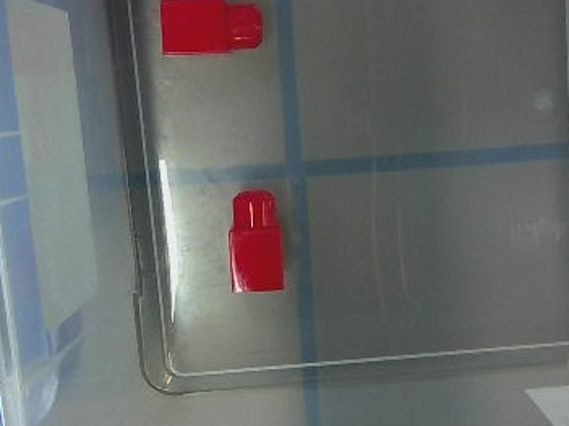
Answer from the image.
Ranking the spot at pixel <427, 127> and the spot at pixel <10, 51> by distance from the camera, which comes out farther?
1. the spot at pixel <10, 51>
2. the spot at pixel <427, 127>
2.
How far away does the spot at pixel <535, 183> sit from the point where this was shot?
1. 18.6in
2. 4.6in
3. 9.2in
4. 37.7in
1.
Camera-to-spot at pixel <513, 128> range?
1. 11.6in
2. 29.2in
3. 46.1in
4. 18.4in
4.
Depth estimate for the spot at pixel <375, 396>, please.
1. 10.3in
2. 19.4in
2.
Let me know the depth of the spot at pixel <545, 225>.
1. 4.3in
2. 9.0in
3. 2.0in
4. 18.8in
4.
